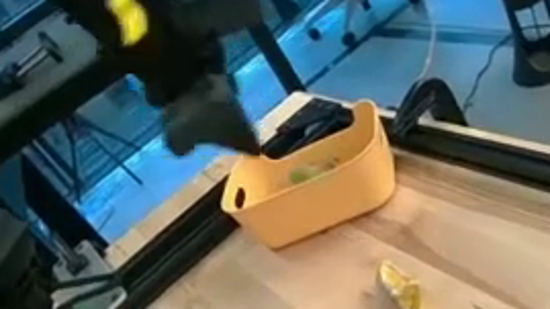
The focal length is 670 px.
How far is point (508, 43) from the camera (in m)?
2.583
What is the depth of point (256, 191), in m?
0.643
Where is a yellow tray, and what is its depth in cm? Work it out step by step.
Pixel: (291, 195)
Edge pixels: (234, 218), (388, 145)
Size in pixels = sqrt((388 - 234)^2 + (218 - 145)^2) = 170 px
Physical size ≈ 14.6 cm
Depth = focal length * physical size / size in pixels = 670 * 14.6 / 170 = 57.5 cm
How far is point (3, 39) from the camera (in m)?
3.214
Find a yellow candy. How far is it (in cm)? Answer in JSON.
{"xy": [399, 285], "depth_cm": 47.3}
